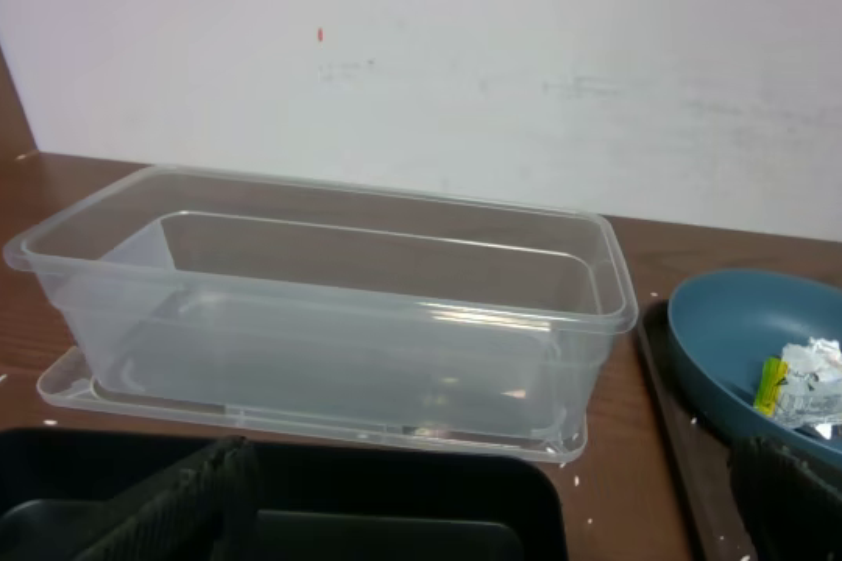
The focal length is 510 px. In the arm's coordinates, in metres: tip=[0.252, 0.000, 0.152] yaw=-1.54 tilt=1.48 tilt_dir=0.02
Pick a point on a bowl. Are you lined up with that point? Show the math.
Bowl: at (742, 312)
Going straight down, the gripper lands: below the image
Error right in the image: about 0.231 m
Error up in the image: about 0.283 m
Image right, in the arm's axes = (cos(yaw), sin(yaw)) = (cos(-1.54), sin(-1.54)) = (0.031, -1.000)
Image up, in the arm's axes = (-sin(yaw), cos(yaw)) = (1.000, 0.031)
Move = error right * image right + error up * image up = 0.231 * (0.031, -1.000) + 0.283 * (1.000, 0.031) = (0.290, -0.222) m
Target = tip + move = (0.252, 0.000) + (0.290, -0.222) = (0.542, -0.222) m
Length of the move = sqrt(0.290^2 + (-0.222)^2) = 0.365 m
Lined up (within 0.02 m)? 0.365 >= 0.02, so no
